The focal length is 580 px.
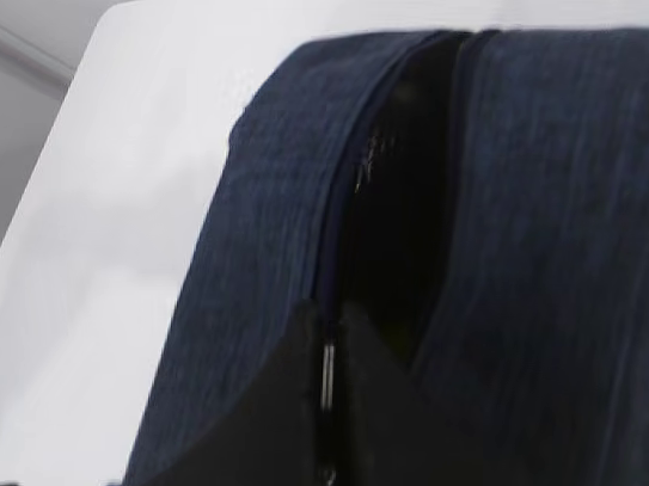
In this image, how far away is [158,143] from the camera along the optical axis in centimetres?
58.7

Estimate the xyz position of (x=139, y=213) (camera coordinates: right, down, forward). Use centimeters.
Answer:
(-18.1, -2.9, 57.7)

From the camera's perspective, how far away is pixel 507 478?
0.212ft

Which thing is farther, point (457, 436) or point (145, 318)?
point (145, 318)

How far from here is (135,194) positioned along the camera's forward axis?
0.590 metres

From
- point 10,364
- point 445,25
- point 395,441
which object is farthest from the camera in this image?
point 10,364

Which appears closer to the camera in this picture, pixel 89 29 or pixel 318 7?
pixel 318 7

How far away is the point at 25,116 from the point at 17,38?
105 mm

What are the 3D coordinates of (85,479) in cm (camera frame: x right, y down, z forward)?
(-20.4, 20.2, 51.8)

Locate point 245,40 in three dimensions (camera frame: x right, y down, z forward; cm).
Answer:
(-7.3, -18.9, 54.2)

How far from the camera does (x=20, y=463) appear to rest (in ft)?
1.929

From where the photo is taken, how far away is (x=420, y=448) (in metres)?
0.071

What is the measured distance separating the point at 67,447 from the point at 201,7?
44.7 cm

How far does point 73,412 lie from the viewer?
1.825 feet

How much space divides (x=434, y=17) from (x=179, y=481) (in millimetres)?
405

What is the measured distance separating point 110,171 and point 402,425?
0.616 meters

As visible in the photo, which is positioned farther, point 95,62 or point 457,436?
point 95,62

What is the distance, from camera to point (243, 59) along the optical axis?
536 mm

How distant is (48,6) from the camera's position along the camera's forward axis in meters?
0.728

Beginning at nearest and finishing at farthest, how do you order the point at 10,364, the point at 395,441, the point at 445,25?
the point at 395,441
the point at 445,25
the point at 10,364

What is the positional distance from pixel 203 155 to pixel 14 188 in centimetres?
43.9

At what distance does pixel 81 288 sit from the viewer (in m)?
0.607
